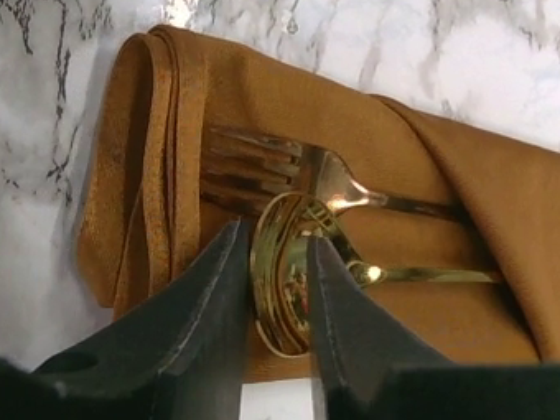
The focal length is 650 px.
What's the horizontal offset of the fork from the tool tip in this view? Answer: left 9 mm
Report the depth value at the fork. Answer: 177 mm
